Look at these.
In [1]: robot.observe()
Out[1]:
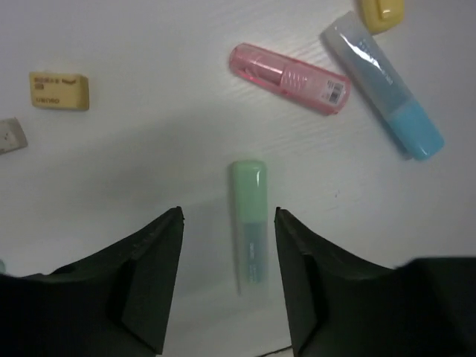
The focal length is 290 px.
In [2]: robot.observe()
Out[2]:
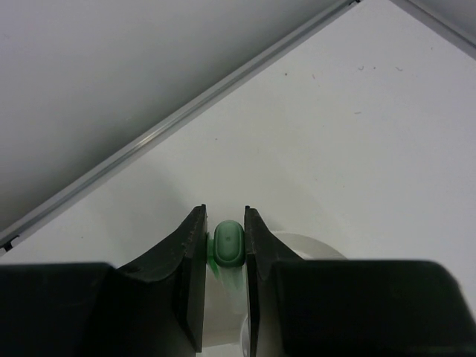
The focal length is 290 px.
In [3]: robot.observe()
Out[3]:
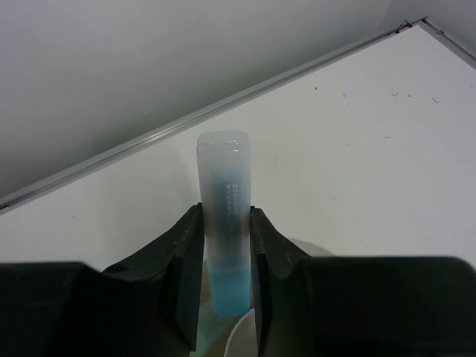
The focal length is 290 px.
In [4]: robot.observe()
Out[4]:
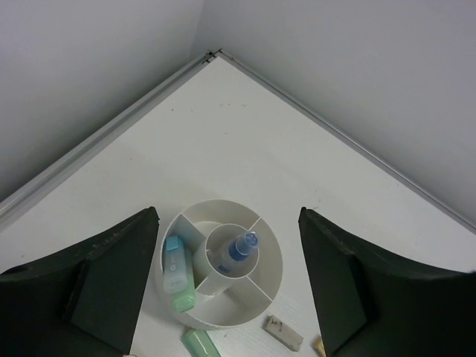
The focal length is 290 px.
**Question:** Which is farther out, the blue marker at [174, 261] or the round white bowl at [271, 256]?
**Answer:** round white bowl

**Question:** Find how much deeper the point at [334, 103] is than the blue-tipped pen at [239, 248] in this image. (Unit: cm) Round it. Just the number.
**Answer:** 40

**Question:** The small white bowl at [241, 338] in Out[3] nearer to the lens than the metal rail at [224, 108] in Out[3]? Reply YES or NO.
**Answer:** YES

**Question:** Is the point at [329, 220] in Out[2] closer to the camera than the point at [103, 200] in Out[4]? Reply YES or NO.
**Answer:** YES

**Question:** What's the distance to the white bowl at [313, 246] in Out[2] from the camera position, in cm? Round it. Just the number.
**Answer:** 23

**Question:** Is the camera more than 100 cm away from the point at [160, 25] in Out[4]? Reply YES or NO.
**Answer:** NO

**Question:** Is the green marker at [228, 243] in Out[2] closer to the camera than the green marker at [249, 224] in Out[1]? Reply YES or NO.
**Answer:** YES

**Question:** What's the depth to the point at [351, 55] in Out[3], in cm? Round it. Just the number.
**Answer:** 42

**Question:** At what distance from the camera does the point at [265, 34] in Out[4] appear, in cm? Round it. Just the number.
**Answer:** 66

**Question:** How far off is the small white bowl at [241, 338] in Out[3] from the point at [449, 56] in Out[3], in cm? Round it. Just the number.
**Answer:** 48

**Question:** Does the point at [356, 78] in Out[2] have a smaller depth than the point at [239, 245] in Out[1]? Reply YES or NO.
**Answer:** NO

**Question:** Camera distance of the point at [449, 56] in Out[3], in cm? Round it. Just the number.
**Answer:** 42

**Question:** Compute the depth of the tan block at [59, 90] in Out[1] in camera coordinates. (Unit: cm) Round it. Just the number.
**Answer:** 19

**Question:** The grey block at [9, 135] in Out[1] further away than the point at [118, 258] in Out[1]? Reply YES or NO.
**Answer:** YES

